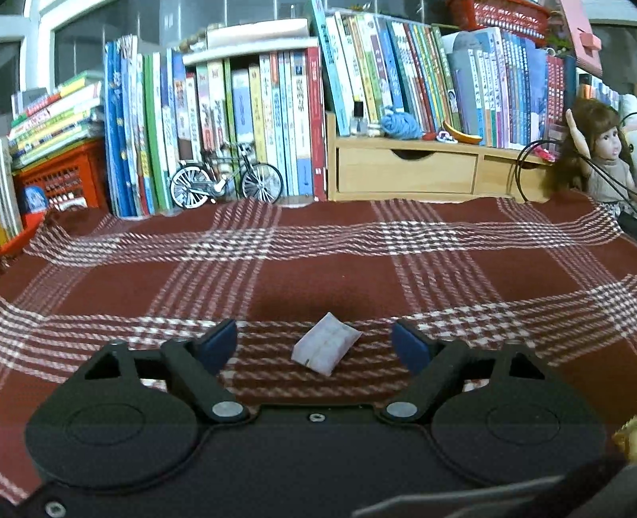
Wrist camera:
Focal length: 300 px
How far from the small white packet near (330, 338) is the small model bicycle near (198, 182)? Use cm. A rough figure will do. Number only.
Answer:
34
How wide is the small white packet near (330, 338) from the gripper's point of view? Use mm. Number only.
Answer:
26
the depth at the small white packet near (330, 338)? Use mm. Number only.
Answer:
172
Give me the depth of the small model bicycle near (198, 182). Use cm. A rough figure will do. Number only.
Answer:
42
